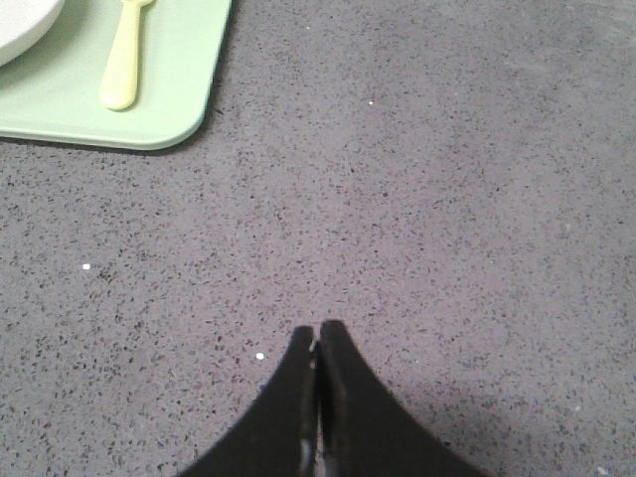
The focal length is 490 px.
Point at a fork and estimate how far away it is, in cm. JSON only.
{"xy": [123, 55], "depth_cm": 34.6}
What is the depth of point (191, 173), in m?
0.30
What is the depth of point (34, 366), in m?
0.23
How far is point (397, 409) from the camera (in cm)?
7.7
